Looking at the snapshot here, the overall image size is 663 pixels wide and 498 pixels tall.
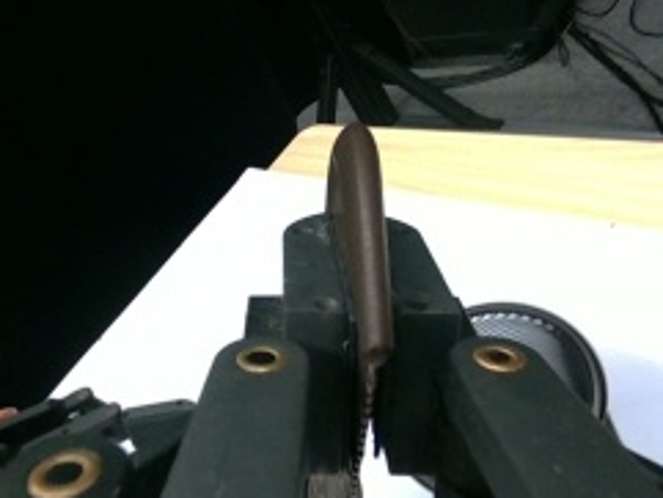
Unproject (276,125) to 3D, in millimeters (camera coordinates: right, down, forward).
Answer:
(-156, -349, 1664)

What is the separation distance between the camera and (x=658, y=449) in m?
0.30

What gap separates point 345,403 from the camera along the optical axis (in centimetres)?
8.2

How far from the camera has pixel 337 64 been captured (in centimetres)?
157.6

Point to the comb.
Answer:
(356, 229)

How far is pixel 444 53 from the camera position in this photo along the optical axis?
171.8cm

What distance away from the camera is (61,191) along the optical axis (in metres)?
1.23

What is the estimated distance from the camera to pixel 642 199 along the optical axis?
1.385 feet

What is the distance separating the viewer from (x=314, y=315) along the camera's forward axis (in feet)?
0.26

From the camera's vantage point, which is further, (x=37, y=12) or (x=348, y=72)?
(x=348, y=72)

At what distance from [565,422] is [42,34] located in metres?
1.31

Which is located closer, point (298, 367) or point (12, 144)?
point (298, 367)

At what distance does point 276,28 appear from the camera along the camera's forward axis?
157.6 centimetres

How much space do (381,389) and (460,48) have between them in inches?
68.84

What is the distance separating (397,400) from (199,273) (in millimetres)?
518

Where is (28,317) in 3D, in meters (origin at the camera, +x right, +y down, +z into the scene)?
(-0.637, 0.145, 1.224)

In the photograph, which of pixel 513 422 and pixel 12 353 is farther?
pixel 12 353

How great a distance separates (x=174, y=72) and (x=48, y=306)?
608 mm
